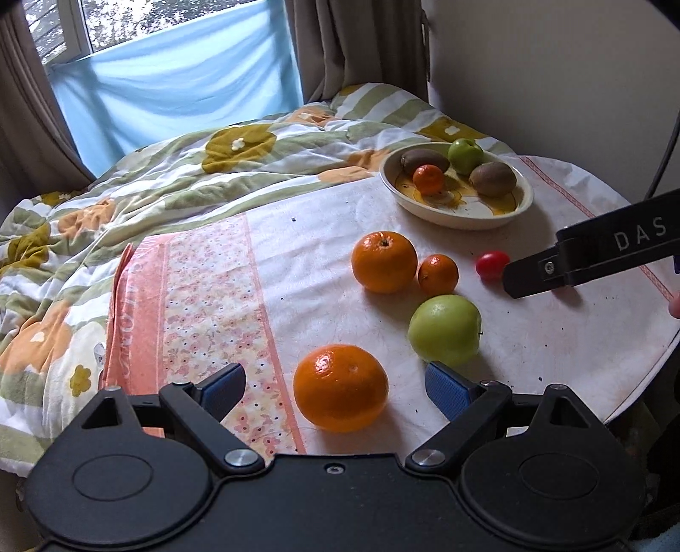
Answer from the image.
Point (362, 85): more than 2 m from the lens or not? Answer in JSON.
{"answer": false}

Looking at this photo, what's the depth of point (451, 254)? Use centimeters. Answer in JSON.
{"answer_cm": 31.3}

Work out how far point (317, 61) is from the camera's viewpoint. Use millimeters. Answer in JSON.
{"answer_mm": 1064}

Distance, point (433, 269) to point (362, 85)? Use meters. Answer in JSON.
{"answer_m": 1.158}

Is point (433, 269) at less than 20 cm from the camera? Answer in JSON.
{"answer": false}

